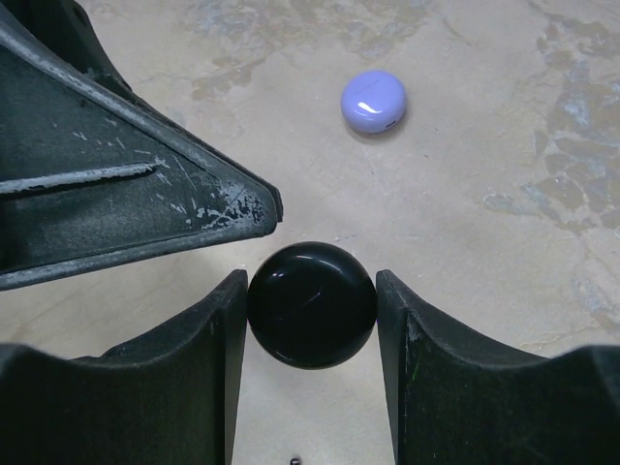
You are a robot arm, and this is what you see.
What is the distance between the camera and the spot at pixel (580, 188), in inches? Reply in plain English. 10.0 inches.
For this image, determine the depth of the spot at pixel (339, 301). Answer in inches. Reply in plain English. The spot at pixel (339, 301) sits about 5.3 inches away.
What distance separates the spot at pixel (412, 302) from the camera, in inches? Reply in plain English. Depth: 4.2 inches.
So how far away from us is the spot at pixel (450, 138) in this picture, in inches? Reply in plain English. Depth: 11.1 inches.
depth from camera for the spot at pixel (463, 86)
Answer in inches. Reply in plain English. Its depth is about 11.5 inches.
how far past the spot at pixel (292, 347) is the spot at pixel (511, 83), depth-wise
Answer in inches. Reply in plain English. By about 5.8 inches.
